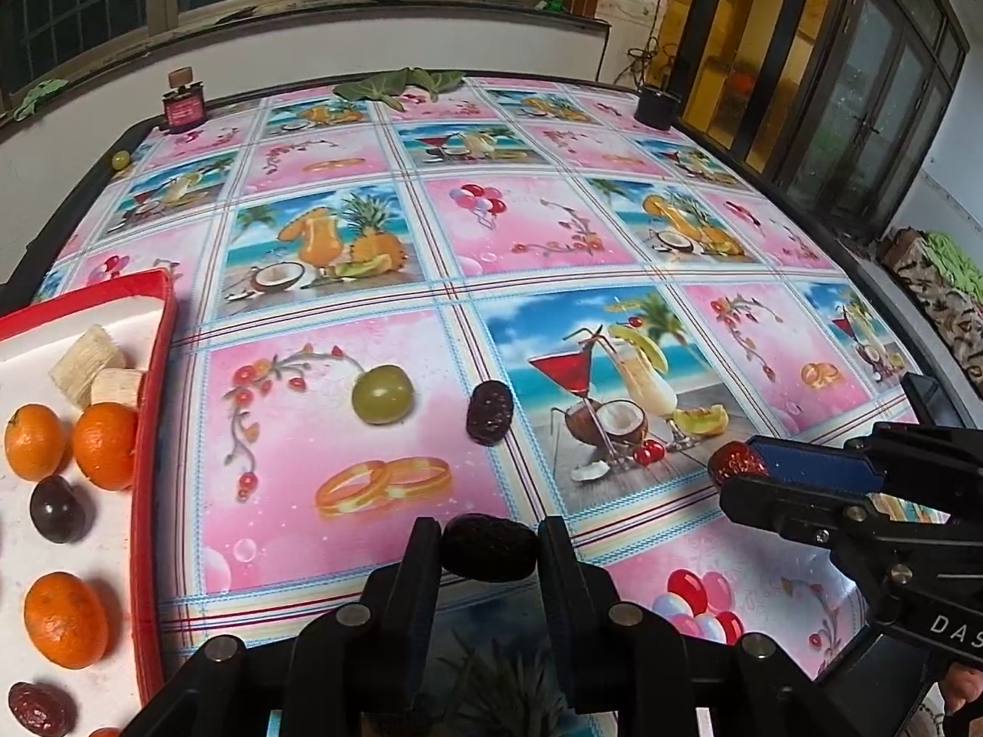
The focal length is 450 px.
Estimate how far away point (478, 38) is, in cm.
100.4
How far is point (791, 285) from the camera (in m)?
0.316
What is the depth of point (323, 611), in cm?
14.0
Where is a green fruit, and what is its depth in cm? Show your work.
Pixel: (383, 393)
Endpoints: (352, 394), (413, 394)
Span in the image = 413 − 352 = 61 px
Physical span ≈ 2.5 cm
Depth = focal length × physical span / span in the image = 450 × 2.5 / 61 = 18.4 cm
